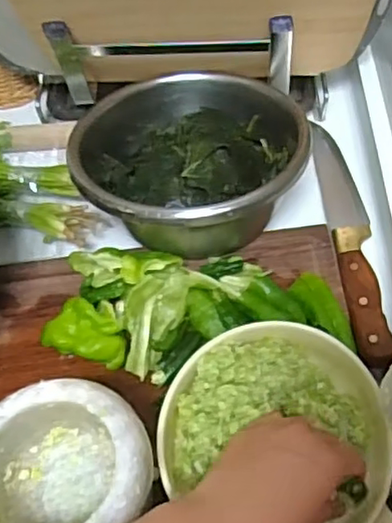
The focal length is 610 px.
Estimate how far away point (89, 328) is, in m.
0.452
